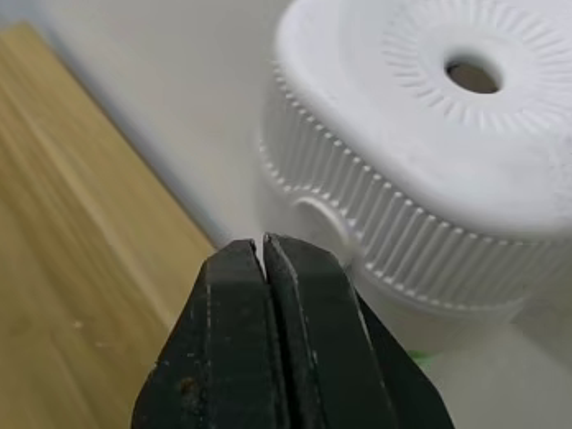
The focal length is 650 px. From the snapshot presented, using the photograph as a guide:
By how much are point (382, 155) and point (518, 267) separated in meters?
0.024

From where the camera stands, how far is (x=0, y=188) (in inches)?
15.94

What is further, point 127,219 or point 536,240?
point 127,219

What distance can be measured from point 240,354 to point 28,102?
45.3 cm

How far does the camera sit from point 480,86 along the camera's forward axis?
0.105 metres

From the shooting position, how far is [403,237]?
9.0cm

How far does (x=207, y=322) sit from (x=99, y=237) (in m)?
0.334

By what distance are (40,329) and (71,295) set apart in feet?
0.089

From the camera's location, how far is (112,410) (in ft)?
1.036

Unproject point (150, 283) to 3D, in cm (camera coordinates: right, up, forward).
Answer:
(-7.9, -4.1, 37.0)

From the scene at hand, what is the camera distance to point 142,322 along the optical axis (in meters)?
0.351

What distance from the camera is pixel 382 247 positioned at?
0.305ft

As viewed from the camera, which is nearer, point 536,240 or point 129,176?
point 536,240

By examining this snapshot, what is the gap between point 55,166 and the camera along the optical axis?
423mm

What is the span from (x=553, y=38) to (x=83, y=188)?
0.356 m

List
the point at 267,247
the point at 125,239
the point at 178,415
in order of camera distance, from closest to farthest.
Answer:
the point at 178,415 < the point at 267,247 < the point at 125,239

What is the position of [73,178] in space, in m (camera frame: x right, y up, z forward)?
(-0.143, 0.024, 0.418)

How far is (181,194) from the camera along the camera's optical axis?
447 millimetres

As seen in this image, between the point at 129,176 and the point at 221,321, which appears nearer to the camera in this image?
the point at 221,321

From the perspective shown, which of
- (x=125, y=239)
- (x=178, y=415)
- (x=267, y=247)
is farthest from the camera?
(x=125, y=239)

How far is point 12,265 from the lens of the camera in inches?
14.36

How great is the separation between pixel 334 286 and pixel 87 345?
11.44 inches

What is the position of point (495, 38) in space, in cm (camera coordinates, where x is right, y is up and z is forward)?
(3.3, 2.8, 10.4)
